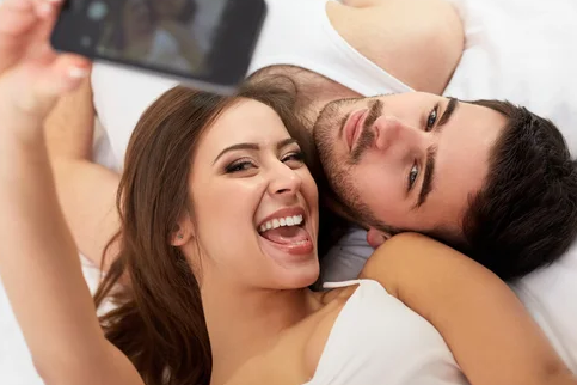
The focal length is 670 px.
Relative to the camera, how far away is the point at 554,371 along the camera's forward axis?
803 mm

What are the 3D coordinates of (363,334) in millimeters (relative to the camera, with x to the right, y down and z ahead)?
(93, 176, 839)

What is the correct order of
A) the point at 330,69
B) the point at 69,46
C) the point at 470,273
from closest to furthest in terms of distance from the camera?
the point at 69,46 → the point at 470,273 → the point at 330,69

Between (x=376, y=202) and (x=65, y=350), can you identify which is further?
(x=376, y=202)

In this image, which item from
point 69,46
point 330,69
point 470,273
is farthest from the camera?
point 330,69

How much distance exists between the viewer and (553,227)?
950 millimetres

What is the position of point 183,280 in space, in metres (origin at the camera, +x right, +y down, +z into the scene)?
(-0.16, 0.13, 1.01)

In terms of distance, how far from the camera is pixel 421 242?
0.95 m

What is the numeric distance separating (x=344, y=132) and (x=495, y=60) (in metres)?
0.34

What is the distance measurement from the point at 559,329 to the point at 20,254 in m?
0.68

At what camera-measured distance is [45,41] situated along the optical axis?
0.60 metres

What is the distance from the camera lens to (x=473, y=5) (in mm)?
1227

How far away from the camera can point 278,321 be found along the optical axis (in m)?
0.95

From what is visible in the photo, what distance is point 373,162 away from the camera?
0.97 meters

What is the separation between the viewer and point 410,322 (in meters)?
0.85

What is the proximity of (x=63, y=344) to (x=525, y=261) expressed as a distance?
64 cm

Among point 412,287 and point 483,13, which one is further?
point 483,13

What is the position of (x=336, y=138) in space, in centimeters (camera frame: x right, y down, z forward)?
(7, -8, 103)

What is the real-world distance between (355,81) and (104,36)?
64 cm

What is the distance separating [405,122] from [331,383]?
383 mm

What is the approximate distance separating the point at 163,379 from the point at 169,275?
0.57 feet

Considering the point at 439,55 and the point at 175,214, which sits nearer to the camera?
the point at 175,214

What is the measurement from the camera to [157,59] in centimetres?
55
